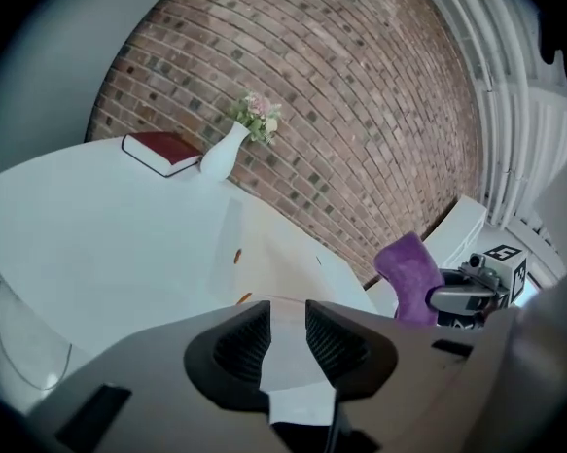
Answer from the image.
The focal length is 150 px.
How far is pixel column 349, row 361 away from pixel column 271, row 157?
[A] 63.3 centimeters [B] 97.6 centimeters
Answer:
A
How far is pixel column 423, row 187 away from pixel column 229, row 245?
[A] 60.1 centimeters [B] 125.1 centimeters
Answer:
B
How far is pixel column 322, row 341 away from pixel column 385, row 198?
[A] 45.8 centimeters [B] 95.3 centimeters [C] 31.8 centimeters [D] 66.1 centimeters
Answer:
B
